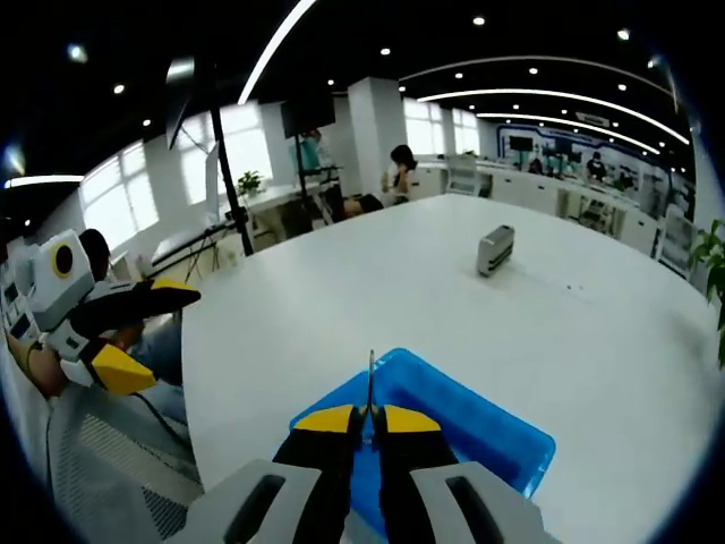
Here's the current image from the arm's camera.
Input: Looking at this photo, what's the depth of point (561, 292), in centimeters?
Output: 31.5cm.
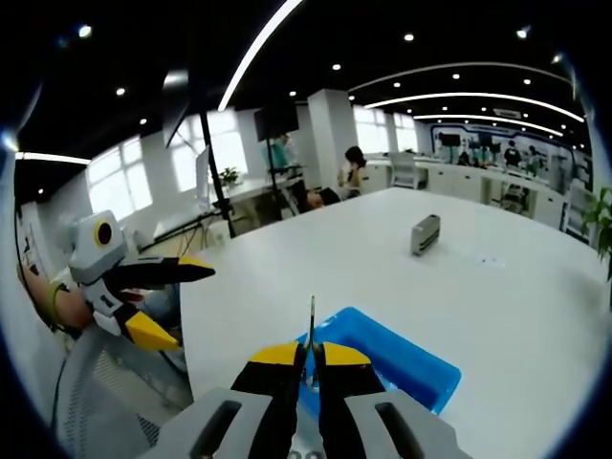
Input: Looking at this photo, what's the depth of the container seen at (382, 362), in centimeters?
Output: 20.3cm.
